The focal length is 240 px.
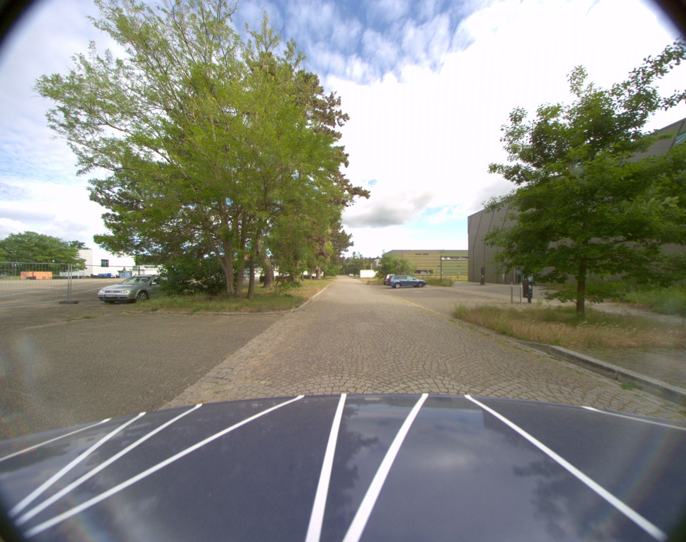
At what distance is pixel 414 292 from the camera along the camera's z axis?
21568 mm

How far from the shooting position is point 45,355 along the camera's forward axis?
493cm

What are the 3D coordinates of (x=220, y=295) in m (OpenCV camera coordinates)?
(-6.77, 1.19, 13.13)

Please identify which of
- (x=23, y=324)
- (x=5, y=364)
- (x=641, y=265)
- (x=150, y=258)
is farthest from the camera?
(x=150, y=258)

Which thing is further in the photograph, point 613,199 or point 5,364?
point 613,199

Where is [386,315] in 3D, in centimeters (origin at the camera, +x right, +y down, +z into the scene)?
(170, 168, 973)

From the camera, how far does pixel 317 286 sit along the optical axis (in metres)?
25.7

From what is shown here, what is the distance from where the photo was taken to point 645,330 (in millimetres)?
5929

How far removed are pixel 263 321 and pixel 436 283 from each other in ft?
85.2

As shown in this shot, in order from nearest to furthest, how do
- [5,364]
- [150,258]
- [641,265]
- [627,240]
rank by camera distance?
[5,364] → [627,240] → [641,265] → [150,258]

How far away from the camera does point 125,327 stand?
7.66 meters

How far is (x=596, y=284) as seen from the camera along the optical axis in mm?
15690

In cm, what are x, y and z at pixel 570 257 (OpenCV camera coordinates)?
(567, -40, 603)

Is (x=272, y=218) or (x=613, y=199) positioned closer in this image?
(x=613, y=199)

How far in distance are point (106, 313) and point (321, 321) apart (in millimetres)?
9519

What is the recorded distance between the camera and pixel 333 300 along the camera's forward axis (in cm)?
1547

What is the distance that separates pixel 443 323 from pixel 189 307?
9.92m

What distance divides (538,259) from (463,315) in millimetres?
2843

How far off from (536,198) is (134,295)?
1738cm

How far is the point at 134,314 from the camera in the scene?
967 centimetres

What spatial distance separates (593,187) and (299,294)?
1473 cm

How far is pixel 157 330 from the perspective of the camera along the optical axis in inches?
284

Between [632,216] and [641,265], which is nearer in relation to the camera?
[632,216]
